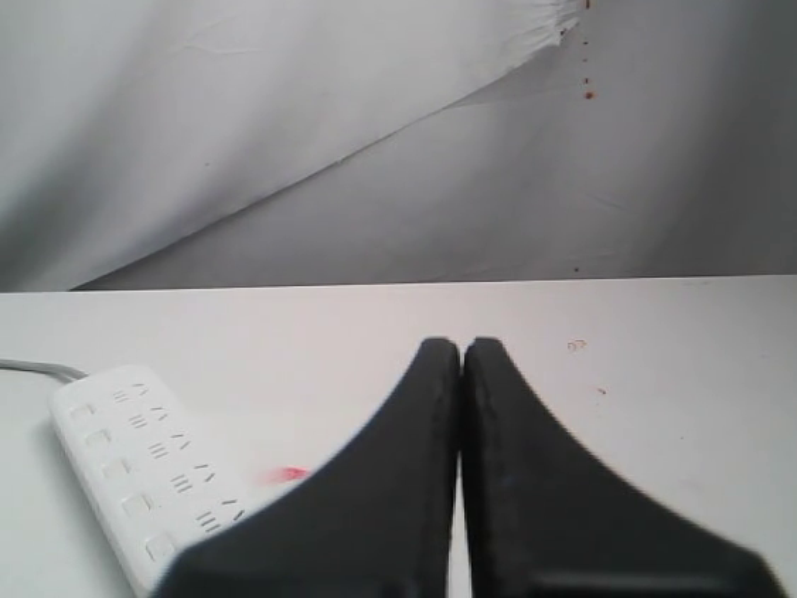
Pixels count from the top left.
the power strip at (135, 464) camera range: 0.427 metres
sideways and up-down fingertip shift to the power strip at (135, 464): Left: 0.191 metres and down: 0.210 metres
